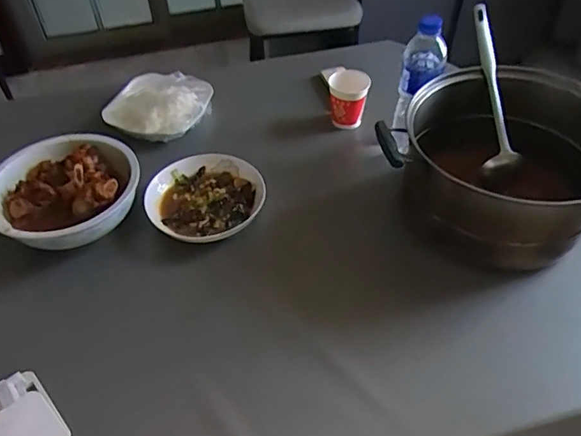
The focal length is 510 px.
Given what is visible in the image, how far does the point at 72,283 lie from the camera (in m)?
0.719

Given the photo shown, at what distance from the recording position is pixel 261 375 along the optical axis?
0.713 metres

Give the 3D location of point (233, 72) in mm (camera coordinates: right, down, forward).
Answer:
(-113, -285, 1013)

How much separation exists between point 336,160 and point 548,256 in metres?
0.353

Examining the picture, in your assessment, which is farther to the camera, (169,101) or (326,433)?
(169,101)

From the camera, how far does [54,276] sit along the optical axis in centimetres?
71.7

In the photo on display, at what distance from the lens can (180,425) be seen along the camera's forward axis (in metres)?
0.676

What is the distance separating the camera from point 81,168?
76.3 cm

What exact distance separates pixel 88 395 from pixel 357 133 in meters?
0.617

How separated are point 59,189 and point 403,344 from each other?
556 mm

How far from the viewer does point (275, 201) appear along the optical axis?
2.509ft

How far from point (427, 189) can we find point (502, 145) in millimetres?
155

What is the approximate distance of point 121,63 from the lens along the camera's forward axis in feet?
8.548

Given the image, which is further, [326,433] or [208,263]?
[208,263]

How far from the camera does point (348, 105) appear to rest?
0.897 metres

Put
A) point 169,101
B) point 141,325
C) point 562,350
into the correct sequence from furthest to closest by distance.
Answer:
point 169,101
point 141,325
point 562,350

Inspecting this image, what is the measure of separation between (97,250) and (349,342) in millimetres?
388

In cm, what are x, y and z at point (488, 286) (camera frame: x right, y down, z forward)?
(27.1, 9.5, 70.1)

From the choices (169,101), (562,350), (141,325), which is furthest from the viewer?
(169,101)

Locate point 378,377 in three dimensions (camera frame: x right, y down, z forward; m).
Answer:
(0.119, 0.215, 0.680)

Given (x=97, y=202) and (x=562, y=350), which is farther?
(x=97, y=202)

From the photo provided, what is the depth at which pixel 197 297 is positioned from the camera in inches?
28.68

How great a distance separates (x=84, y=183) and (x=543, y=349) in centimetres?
67.3
